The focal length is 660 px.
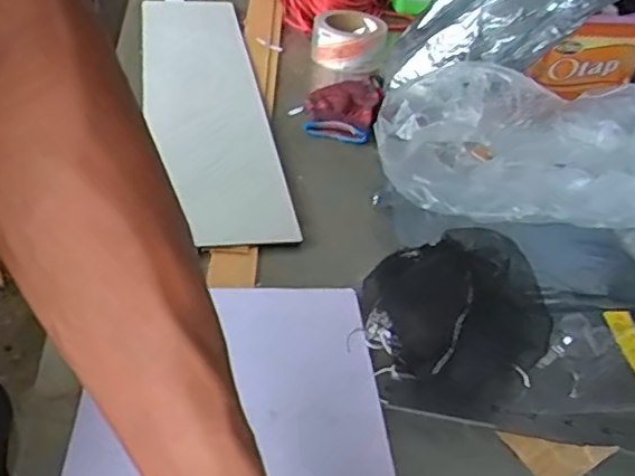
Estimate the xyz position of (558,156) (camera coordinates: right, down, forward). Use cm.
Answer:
(23.4, -7.9, 64.5)

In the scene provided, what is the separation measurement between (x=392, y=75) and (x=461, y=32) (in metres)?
0.092

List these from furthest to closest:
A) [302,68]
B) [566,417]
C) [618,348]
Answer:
1. [302,68]
2. [618,348]
3. [566,417]

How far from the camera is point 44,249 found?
0.239 m

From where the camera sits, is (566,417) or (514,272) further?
(514,272)

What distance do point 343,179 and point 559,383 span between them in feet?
1.003

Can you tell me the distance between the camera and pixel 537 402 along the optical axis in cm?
47.4

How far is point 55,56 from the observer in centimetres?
22.9

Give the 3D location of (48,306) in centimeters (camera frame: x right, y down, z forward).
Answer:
(-10.2, 2.6, 24.9)

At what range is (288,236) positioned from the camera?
0.595 metres

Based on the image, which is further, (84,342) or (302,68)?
(302,68)

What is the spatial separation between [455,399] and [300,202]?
265mm

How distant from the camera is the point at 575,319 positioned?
0.509 m

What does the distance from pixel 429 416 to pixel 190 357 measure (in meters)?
0.262

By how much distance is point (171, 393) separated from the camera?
0.245 meters

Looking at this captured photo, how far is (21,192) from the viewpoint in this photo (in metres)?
0.236

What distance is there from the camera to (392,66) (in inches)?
32.25

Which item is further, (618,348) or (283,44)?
(283,44)

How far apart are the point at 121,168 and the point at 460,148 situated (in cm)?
50.6

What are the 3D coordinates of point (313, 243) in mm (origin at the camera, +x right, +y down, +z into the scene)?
(-4, 5, 606)

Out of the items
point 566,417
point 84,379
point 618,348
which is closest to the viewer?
point 84,379

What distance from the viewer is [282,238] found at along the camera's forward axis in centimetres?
59.7

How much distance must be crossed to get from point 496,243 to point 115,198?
0.368 m
